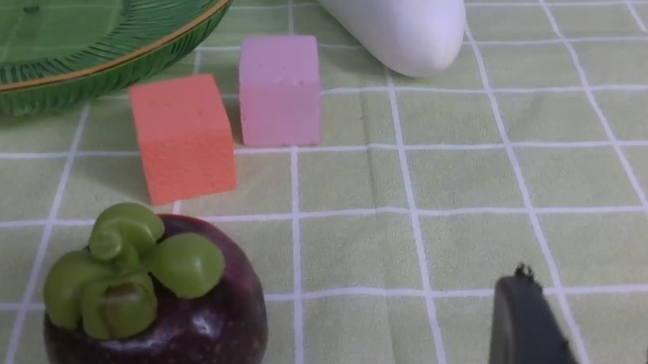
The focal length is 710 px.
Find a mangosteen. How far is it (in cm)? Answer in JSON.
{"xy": [155, 302], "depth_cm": 19.2}
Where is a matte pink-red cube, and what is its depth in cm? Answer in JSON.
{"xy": [277, 66], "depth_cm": 29.8}
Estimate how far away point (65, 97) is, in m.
0.31
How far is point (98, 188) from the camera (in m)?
0.30
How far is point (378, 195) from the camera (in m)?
0.29
